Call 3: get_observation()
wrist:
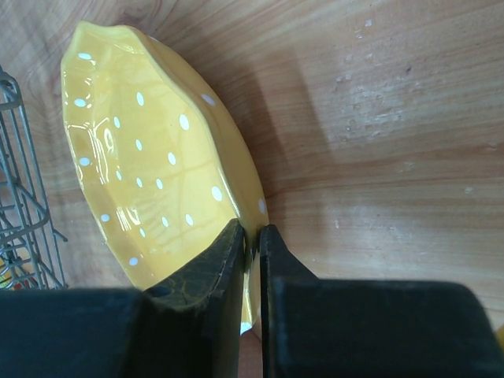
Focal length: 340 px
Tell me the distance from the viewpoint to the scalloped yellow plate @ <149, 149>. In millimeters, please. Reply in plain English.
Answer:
Approximately 213 mm.
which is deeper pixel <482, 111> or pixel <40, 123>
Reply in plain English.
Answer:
pixel <40, 123>
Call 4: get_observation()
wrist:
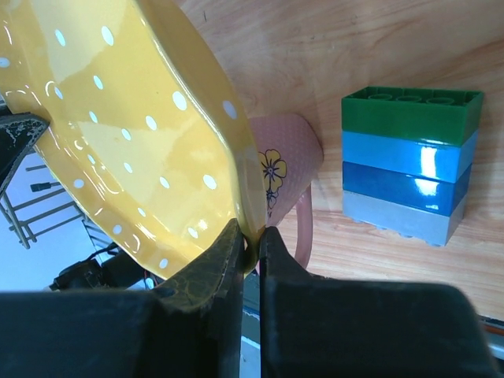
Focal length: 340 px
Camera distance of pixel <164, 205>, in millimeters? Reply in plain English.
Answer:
Roughly 211 mm.
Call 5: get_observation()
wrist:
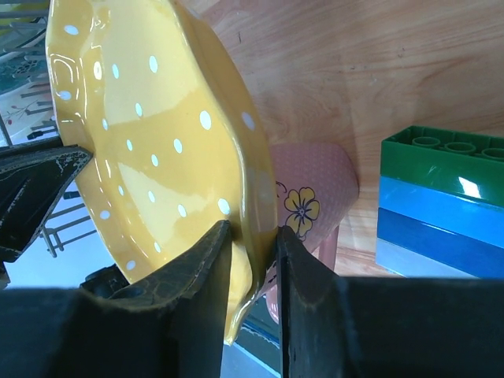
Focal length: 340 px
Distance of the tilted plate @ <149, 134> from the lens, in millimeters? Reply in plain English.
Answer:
Its depth is about 180 mm.
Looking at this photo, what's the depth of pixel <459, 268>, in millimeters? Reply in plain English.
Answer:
Close to 156 mm.
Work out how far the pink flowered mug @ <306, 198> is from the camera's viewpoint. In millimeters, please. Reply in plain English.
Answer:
Maybe 178 mm.
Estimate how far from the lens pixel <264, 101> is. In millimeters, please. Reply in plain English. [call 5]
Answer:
The depth is 270 mm.
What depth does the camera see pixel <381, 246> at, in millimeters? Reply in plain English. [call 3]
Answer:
It's 150 mm away.
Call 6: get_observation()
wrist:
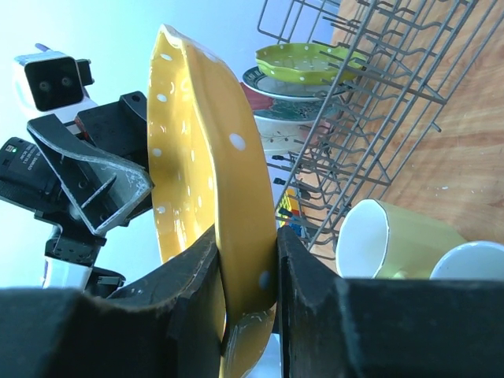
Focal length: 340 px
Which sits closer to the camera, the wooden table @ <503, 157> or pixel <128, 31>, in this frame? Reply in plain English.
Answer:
The wooden table @ <503, 157>, by the look of it.
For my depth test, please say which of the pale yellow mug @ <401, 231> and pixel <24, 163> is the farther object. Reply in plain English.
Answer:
Pixel <24, 163>, I'd say.
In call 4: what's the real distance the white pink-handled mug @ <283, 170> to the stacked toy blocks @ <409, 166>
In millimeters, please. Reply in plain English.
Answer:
approx 71 mm
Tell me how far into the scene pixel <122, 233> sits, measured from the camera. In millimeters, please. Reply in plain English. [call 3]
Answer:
Pixel <122, 233> sits about 258 mm away.
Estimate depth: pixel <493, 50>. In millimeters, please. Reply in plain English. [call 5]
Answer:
The depth is 142 mm.
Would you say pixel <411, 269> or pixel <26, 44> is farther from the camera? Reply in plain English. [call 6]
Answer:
Pixel <26, 44>.
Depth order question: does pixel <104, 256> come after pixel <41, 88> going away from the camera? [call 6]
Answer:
yep
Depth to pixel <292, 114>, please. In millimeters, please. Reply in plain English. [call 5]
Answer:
Roughly 252 mm from the viewpoint.
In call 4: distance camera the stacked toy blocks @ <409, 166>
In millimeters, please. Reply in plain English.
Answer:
Depth: 173 mm.
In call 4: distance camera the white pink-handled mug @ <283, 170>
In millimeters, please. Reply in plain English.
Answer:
That's 205 mm.
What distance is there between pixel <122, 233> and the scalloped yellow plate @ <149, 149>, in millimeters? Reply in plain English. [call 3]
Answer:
The distance is about 80 mm.
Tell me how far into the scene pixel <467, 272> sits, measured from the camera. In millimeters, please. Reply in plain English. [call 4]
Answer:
It's about 207 mm away.
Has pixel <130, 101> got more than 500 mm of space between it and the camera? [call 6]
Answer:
nope
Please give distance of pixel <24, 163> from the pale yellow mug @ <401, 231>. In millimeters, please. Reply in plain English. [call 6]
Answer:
344 mm or so.
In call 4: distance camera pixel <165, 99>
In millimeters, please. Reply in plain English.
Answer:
Maybe 155 mm.
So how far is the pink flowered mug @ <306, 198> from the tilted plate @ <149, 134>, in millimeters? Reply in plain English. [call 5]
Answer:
My estimate is 90 mm.
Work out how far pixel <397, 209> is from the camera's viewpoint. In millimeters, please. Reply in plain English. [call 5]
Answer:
That's 172 mm.
